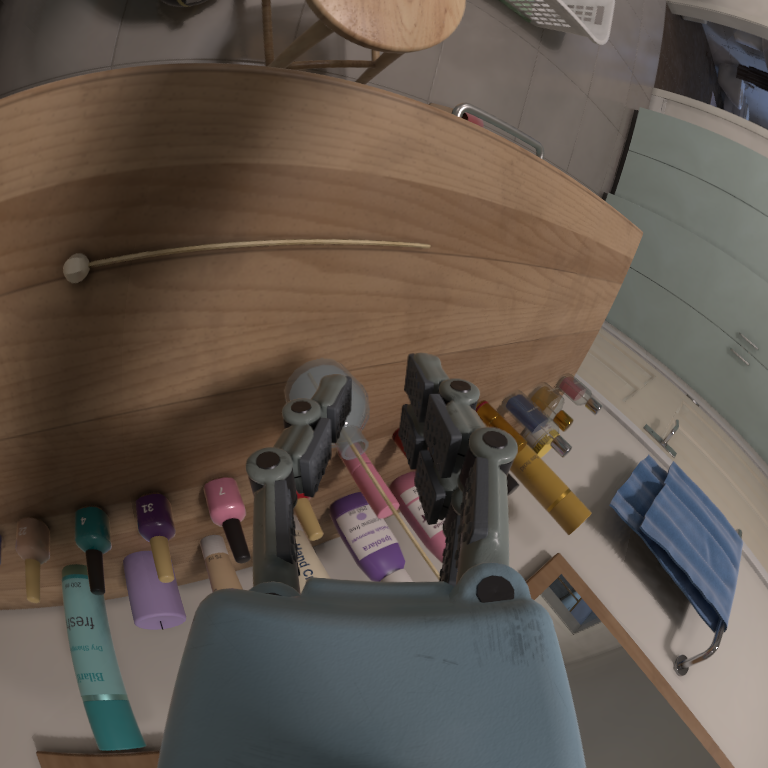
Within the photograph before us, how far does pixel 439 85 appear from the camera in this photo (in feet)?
2.47

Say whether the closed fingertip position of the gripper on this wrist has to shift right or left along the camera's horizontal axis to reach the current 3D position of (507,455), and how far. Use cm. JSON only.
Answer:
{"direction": "right", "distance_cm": 3.7}

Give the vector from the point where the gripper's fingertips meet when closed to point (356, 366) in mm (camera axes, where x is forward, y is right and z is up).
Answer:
(97, -17, 22)

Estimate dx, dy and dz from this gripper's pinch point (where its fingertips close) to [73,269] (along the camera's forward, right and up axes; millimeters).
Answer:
(-51, -132, 59)

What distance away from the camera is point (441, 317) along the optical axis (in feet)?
0.84

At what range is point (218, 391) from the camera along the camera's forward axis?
19.2cm

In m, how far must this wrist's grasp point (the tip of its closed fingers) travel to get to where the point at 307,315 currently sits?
0.08

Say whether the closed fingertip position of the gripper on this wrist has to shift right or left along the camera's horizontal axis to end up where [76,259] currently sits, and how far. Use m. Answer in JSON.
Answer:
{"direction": "left", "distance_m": 0.131}

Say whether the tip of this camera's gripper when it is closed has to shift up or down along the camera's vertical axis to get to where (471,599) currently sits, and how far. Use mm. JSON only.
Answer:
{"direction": "down", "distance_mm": 30}

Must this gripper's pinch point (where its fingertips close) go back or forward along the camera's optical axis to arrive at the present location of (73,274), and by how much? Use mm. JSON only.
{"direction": "back", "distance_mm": 50}

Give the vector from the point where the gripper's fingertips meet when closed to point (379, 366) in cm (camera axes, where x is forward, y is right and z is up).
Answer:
(11.0, 0.0, 2.2)

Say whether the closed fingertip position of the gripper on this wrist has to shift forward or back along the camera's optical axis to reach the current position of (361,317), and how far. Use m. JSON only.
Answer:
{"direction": "forward", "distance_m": 0.071}

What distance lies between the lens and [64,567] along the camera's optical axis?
18.8cm

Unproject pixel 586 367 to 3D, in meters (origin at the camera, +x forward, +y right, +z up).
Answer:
(1.079, 0.749, 0.061)

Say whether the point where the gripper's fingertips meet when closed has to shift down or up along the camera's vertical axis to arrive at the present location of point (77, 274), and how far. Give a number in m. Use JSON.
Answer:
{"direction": "up", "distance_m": 0.057}

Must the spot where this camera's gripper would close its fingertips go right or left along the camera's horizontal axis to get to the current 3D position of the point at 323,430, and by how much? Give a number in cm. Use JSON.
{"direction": "left", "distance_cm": 1.8}

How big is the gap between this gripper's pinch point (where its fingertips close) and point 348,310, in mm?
85
